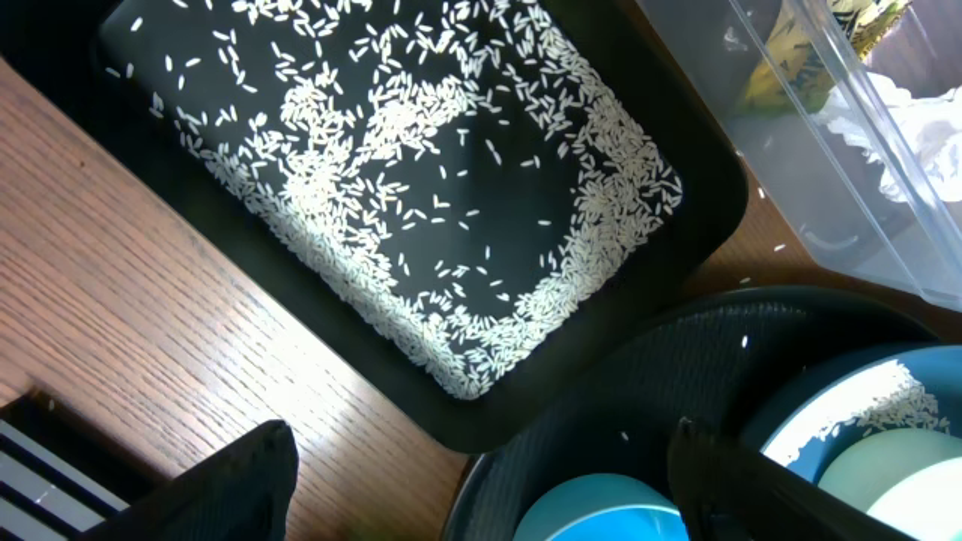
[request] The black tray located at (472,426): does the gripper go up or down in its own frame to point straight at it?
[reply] Down.
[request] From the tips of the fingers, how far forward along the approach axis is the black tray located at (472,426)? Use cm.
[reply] Roughly 11 centimetres.
